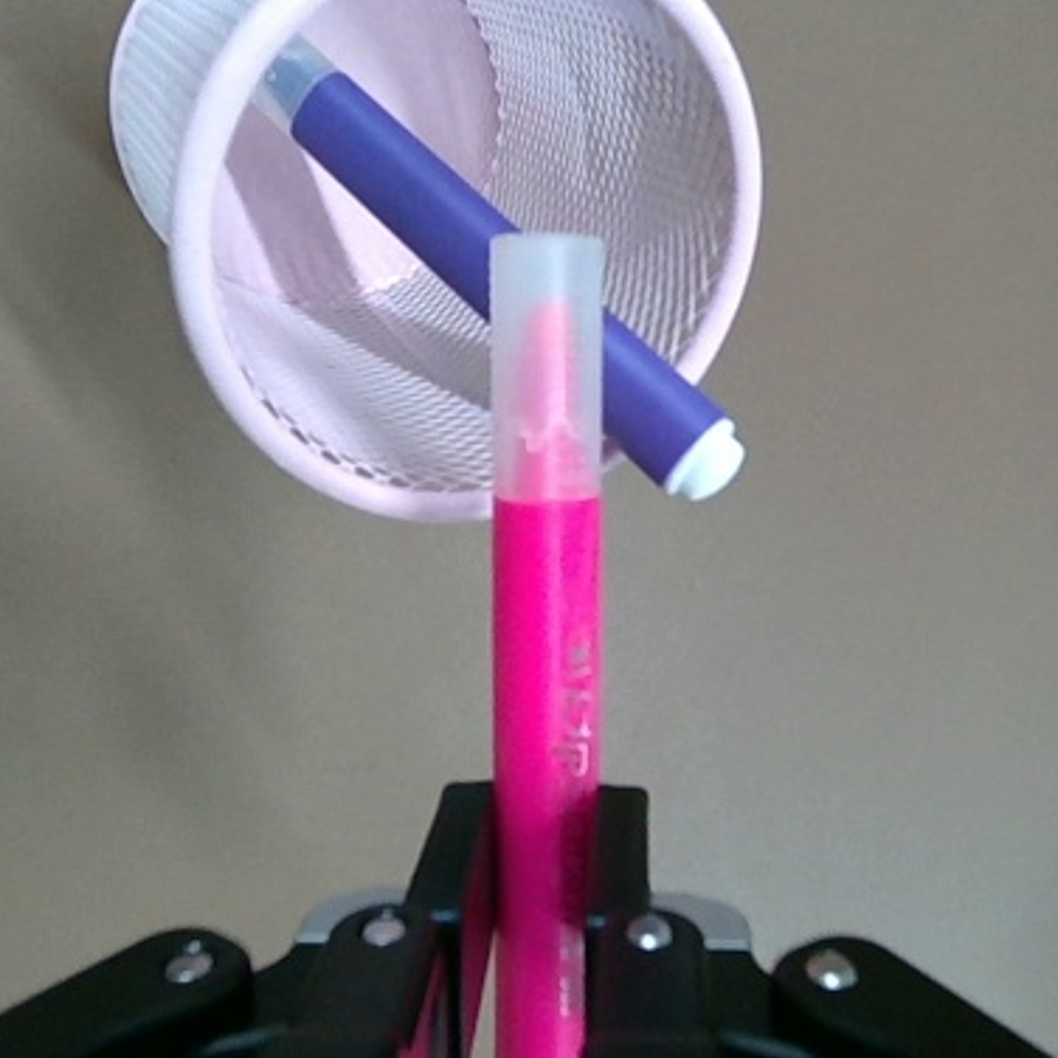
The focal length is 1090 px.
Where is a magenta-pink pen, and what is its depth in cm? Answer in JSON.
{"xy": [544, 277], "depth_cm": 13.6}
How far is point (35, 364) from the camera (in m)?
0.224
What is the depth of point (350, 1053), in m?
0.092
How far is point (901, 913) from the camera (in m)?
0.529
